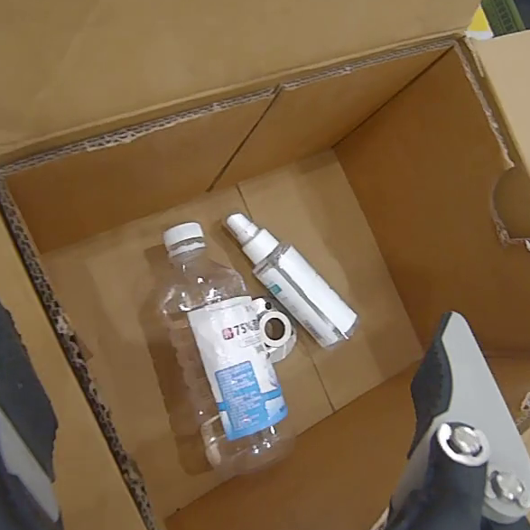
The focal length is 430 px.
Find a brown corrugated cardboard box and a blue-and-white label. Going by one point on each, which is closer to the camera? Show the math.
Brown corrugated cardboard box: pixel (179, 17), depth ~ 17.9 cm
Blue-and-white label: pixel (243, 381), depth ~ 29.4 cm
Compare the depths: 17.9 < 29.4
Answer: brown corrugated cardboard box
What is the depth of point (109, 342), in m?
0.334
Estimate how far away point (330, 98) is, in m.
0.280
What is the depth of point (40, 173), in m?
0.198
